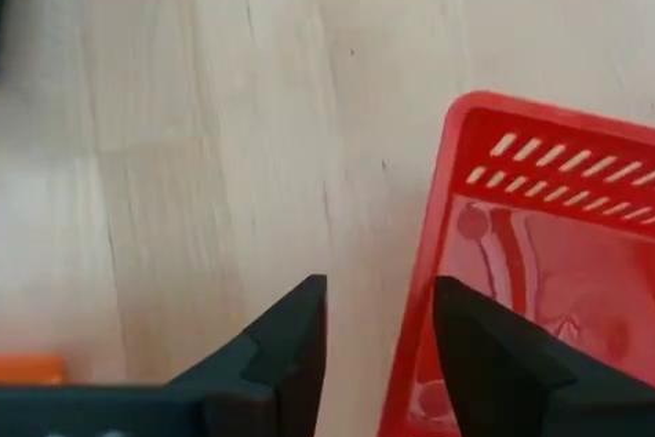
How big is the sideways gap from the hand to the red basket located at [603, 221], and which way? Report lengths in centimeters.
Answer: 8.8 to the right
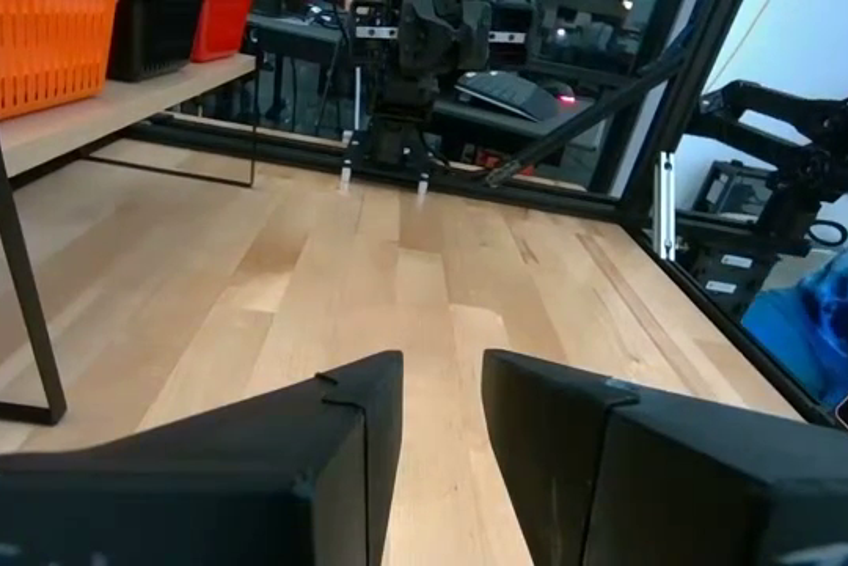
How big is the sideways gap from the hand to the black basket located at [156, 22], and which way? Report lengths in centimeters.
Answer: 17.7 to the left
